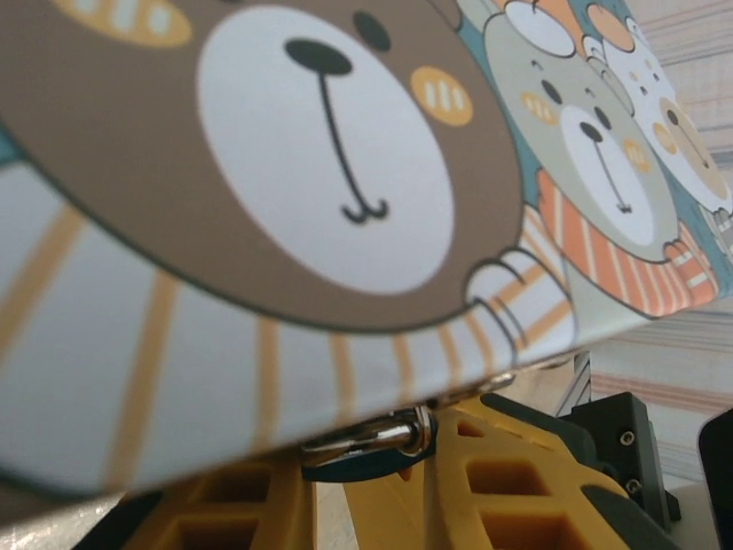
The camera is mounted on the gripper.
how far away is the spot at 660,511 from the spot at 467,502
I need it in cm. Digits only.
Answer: 11.1
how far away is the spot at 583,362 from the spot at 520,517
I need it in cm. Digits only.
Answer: 62.9
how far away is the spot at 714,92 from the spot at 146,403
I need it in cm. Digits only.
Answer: 61.6
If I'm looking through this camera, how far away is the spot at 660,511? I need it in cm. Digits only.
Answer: 13.2
